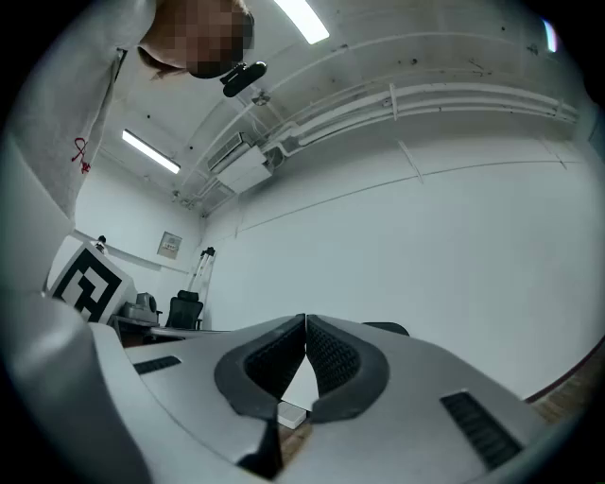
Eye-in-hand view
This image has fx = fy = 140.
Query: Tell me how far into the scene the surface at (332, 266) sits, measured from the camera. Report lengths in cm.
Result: 117.0
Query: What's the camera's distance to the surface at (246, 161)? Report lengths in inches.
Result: 68.7
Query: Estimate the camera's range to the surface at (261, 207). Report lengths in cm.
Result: 203.2
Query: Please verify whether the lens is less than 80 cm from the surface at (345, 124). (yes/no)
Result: No
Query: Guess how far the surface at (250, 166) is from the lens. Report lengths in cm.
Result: 183.0
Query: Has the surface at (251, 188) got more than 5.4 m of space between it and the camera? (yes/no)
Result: No
